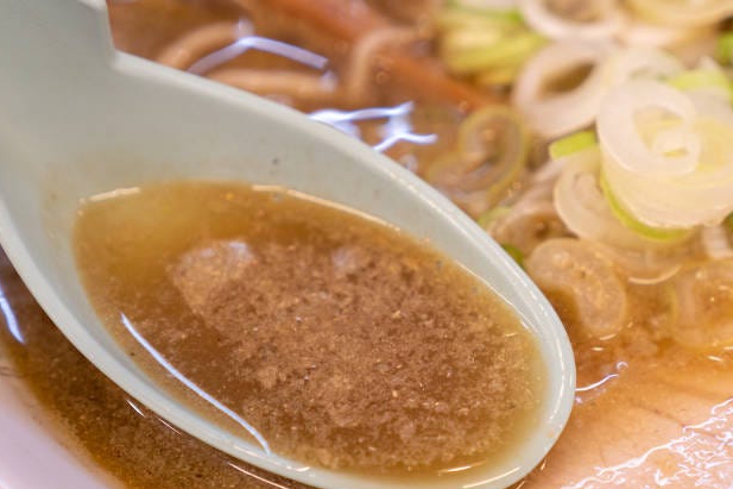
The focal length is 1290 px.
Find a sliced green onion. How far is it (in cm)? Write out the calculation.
Location: (482, 158)
Opposite edges: (453, 200), (517, 112)
Span in pixels = √((517 - 453)² + (200 - 112)²) = 109 px
True span ≈ 1.5 cm
Depth = focal length · true span / span in pixels = 1290 · 1.5 / 109 = 17.8 cm
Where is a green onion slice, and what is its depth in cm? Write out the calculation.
Location: (638, 224)
Opposite edges: (599, 182), (681, 240)
Span in pixels = √((681 - 599)² + (240 - 182)²) = 100 px
True span ≈ 1.3 cm
Depth = focal length · true span / span in pixels = 1290 · 1.3 / 100 = 16.8 cm
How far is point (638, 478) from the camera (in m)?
0.150
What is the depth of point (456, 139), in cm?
18.5
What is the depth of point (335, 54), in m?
0.197
